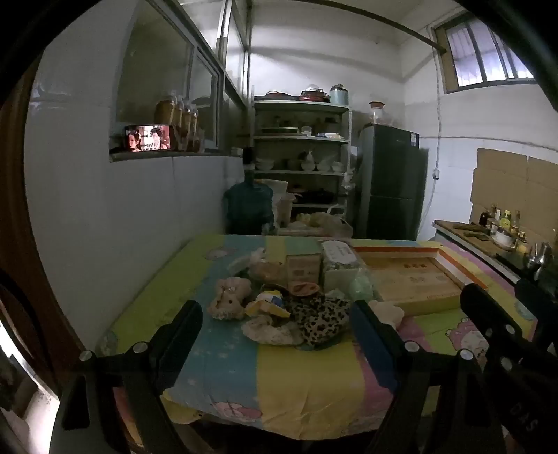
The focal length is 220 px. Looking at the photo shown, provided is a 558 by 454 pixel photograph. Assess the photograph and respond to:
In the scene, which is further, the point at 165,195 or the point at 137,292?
the point at 165,195

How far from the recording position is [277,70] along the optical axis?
1913 millimetres

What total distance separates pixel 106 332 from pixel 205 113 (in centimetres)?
115.9

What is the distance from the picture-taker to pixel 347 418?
19.9cm

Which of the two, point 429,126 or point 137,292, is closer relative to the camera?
point 137,292

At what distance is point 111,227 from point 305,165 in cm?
199.2

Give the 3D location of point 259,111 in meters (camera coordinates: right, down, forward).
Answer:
(-0.202, -1.484, 2.076)

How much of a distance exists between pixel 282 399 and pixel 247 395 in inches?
1.65

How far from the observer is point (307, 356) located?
25.0 centimetres

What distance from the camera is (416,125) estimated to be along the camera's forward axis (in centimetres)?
186.2

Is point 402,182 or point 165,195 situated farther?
point 402,182

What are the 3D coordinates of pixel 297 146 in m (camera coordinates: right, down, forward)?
(0.217, -1.042, 2.149)

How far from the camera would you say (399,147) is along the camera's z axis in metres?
1.704

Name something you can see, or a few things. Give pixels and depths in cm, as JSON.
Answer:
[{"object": "table", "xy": [296, 391], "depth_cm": 20.5}, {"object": "plastic-wrapped pale green pack", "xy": [340, 265], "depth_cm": 36.6}, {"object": "beige plush bear", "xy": [228, 297], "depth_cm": 31.9}, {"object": "lacy cream cloth", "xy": [265, 330], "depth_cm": 27.1}, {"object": "small brown box", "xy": [302, 271], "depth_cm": 39.5}]

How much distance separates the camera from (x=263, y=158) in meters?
2.163

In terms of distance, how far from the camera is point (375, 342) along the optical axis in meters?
0.079

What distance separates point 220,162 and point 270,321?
96.0cm

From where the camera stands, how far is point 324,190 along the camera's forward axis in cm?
226.0
